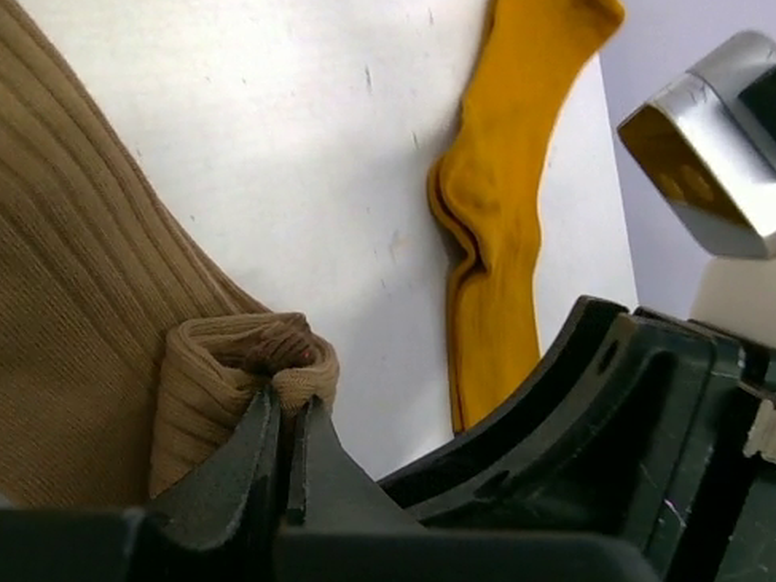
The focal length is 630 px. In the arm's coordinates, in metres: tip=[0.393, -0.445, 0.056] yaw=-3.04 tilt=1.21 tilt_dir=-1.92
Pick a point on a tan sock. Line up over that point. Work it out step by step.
Tan sock: at (15, 302)
Where the gripper would land: (294, 408)
Error right in the picture ≈ -0.054 m
Error up in the picture ≈ 0.022 m
Picture right, in the arm's axes = (cos(yaw), sin(yaw)) = (cos(-3.04), sin(-3.04)) = (-0.995, -0.101)
Picture up, in the arm's axes = (-sin(yaw), cos(yaw)) = (0.101, -0.995)
Move = error right × picture right + error up × picture up = -0.054 × (-0.995, -0.101) + 0.022 × (0.101, -0.995) = (0.056, -0.016) m
New position = tip + move = (0.393, -0.445) + (0.056, -0.016) = (0.449, -0.461) m
Length of the move = √(0.056² + (-0.016)²) = 0.058 m
Lined up before moving (within 0.02 m)? 0.058 ≥ 0.02, so no
